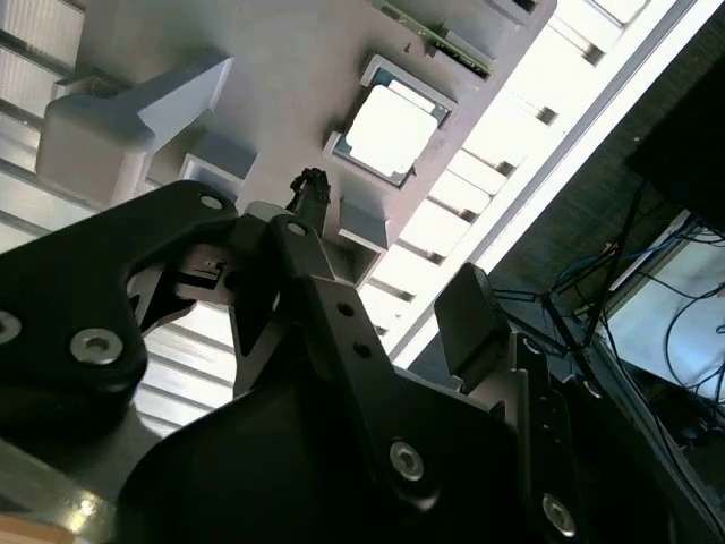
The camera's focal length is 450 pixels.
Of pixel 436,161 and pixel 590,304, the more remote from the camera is pixel 590,304.
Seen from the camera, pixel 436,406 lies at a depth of 8.8 centimeters.
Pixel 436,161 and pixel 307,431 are 23.9 centimeters apart.
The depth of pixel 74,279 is 7.3 centimeters.
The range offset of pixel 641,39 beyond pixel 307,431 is 18.1 centimeters.
